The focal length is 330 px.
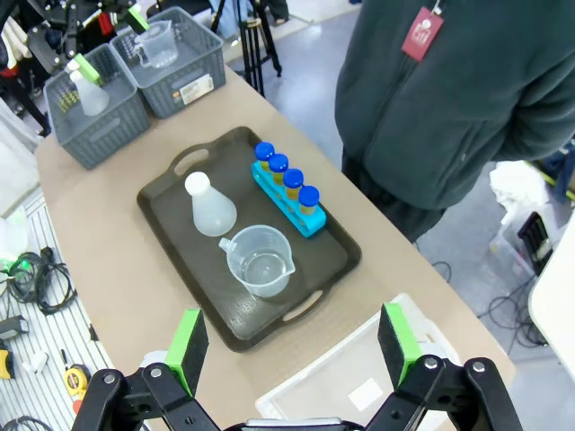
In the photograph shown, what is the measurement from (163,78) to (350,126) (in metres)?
0.420

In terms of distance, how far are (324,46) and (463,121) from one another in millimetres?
2097

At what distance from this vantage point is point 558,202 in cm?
155.8

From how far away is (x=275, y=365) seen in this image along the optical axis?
0.518m

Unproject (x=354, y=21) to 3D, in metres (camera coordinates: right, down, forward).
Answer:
(0.556, -1.669, 2.339)

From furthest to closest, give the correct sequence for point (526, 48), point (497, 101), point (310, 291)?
1. point (310, 291)
2. point (497, 101)
3. point (526, 48)

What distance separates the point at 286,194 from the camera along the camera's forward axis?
0.574 m

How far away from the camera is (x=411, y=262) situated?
57.9 centimetres

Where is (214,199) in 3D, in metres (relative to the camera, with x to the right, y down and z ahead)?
(-0.123, -0.036, 0.535)

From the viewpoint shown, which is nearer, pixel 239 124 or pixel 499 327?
pixel 239 124

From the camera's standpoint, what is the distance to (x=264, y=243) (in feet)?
1.795

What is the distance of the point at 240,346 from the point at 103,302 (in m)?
0.296

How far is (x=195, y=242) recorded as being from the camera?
0.605 meters

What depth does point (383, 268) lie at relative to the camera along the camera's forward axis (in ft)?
1.896

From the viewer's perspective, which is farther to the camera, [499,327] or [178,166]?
[499,327]

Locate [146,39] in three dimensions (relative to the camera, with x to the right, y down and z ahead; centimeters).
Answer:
(-39.9, -51.3, 76.2)

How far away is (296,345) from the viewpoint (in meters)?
0.531

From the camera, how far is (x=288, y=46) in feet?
7.179

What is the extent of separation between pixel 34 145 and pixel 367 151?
232.3cm

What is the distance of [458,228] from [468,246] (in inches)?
4.32

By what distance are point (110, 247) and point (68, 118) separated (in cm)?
46.6

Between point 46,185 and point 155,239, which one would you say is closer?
point 155,239

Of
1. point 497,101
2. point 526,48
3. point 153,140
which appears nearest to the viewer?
point 526,48
